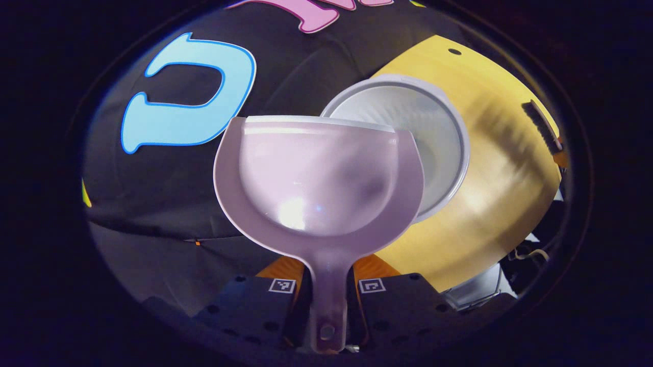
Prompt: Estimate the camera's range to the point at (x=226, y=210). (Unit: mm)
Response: 113 mm

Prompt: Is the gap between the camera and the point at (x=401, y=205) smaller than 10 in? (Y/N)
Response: Y

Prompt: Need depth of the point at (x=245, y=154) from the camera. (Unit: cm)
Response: 14.6 cm

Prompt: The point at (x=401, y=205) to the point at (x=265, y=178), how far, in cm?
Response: 13.0 cm

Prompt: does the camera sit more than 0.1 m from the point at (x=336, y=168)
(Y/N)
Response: Y

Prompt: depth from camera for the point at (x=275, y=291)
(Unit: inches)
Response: 2.5 in

